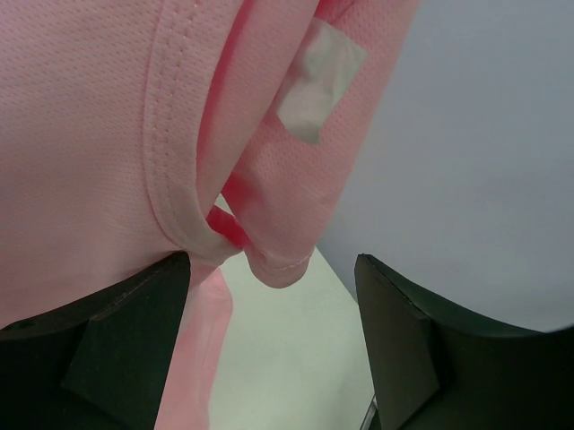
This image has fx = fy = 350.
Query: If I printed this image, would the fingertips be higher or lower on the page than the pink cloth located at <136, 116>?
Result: lower
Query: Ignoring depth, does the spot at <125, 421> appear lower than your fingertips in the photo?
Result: yes
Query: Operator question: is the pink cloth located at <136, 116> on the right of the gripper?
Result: no
